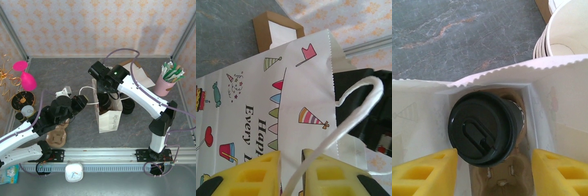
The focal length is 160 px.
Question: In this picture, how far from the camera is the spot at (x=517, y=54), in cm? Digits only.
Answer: 32.1

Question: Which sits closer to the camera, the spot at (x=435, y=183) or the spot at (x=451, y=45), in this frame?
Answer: spot at (x=435, y=183)

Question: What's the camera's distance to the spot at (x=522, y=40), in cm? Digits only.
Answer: 32.1

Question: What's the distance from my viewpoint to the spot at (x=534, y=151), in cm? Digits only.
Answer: 8.8

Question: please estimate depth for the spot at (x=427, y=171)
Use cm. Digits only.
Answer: 7.2

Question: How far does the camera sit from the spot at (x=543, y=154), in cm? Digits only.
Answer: 8.0

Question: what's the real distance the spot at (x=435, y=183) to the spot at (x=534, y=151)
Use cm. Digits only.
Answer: 5.2

